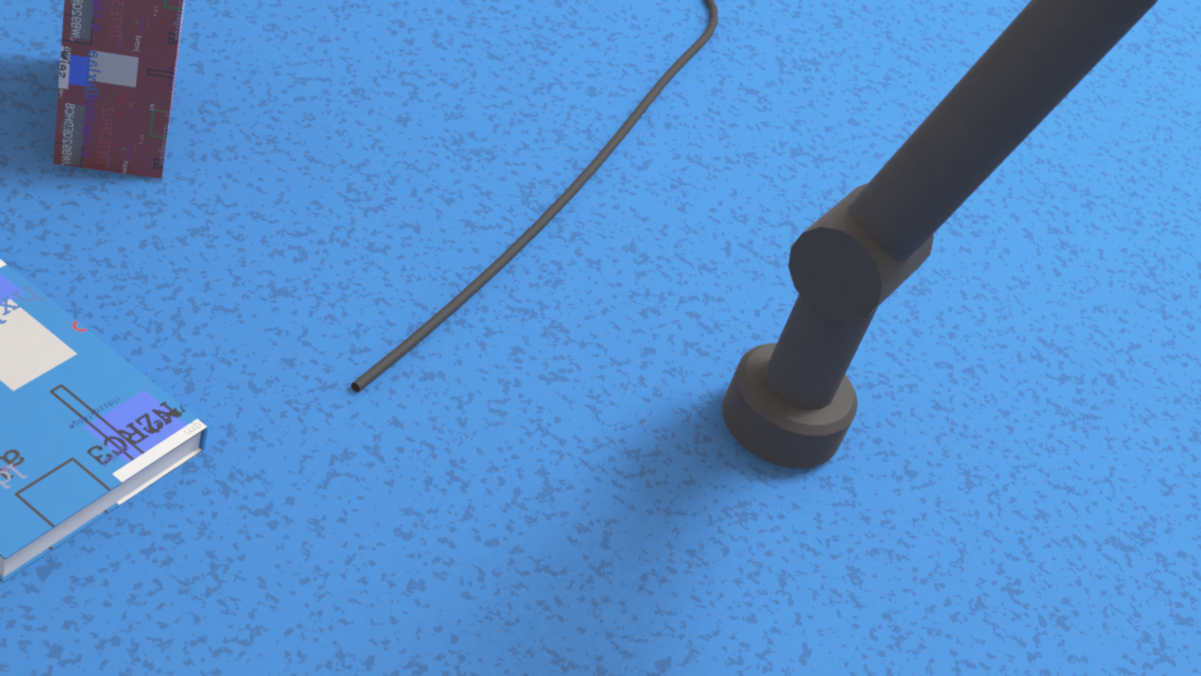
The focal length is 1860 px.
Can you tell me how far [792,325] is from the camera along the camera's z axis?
0.981 m

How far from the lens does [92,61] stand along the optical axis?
996 mm

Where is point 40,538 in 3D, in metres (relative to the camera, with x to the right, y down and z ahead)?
(-0.255, 0.091, 0.848)

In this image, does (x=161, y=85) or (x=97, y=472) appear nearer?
(x=97, y=472)

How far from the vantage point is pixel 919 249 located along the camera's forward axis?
0.945 metres

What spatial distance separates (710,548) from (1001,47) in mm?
298

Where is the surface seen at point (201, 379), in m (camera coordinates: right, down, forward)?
(-0.206, 0.022, 0.957)

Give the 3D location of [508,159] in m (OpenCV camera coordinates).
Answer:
(-0.057, -0.111, 1.150)

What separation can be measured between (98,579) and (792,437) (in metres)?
0.368

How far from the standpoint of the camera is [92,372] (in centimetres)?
91.8

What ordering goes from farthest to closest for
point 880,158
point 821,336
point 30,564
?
point 880,158
point 821,336
point 30,564

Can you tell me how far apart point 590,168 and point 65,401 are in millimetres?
384

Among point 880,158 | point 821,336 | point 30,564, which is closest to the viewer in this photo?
point 30,564

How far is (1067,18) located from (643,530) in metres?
0.337

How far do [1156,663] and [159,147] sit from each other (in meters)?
0.612

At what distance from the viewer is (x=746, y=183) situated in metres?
1.195

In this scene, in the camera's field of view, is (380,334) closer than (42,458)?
No

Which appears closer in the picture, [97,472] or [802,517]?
[97,472]

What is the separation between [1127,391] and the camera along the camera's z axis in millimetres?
1142

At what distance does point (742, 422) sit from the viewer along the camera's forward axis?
3.315ft

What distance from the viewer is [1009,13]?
1.436 metres

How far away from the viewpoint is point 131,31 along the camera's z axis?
3.231 ft

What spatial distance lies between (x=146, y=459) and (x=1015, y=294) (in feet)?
1.874
